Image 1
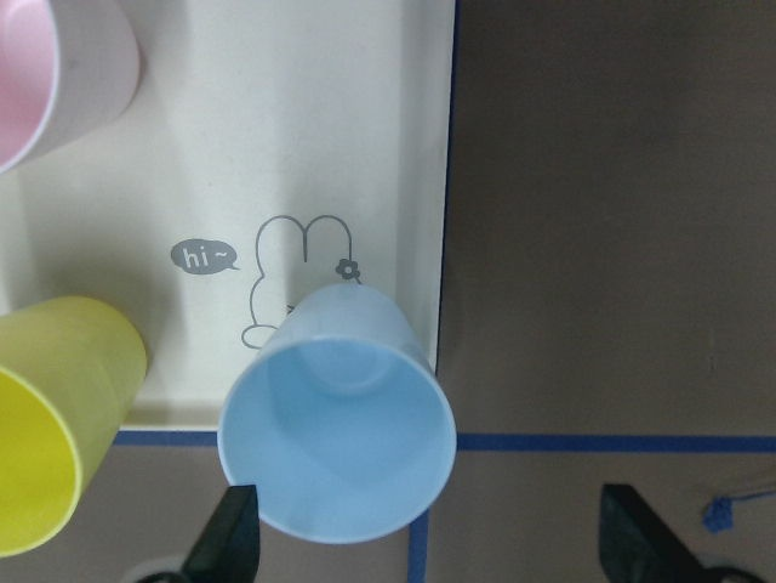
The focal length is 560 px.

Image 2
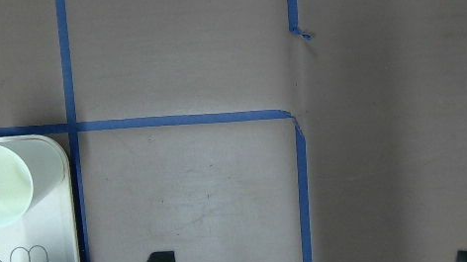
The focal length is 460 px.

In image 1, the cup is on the left.
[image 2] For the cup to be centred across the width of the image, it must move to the right.
